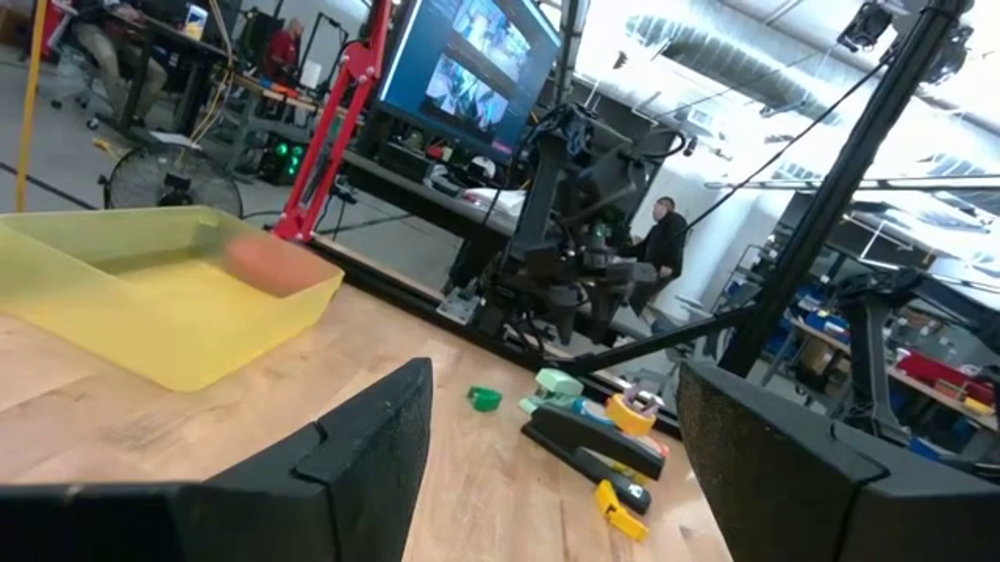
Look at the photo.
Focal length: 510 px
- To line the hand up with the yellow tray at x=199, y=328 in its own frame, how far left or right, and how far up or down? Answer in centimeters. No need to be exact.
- Go 23 cm left and 10 cm down.
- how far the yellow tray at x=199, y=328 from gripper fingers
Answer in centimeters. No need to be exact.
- I'd put it at 35 cm.
